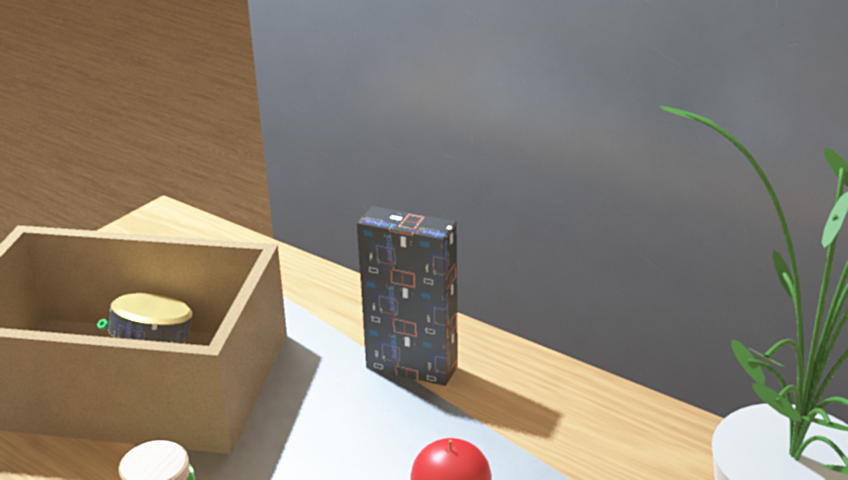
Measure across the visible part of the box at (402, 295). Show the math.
True span ≈ 10.0 cm
Edge pixels: (361, 296), (456, 295)
Apparent span = √((456 − 361)² + (296 − 295)²) = 95 px
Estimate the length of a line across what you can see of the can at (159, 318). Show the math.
True span ≈ 8.2 cm
Edge pixels: (110, 314), (190, 321)
Apparent span = √((190 − 110)² + (321 − 314)²) = 80 px
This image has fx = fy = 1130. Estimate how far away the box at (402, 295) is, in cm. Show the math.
Distance = focal length × true span ÷ apparent span = 1130 × 10.0 ÷ 95 = 118.9 cm
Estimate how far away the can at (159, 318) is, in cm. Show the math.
Distance = focal length × true span ÷ apparent span = 1130 × 8.2 ÷ 80 = 115.8 cm
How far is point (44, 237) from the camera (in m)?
1.246
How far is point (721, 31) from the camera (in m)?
1.184
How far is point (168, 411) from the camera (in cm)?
109.0
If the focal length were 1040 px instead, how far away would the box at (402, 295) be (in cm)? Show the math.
Distance = focal length × true span ÷ apparent span = 1040 × 10.0 ÷ 95 = 109.5 cm
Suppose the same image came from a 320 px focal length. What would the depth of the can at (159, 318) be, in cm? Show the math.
Distance = focal length × true span ÷ apparent span = 320 × 8.2 ÷ 80 = 32.8 cm
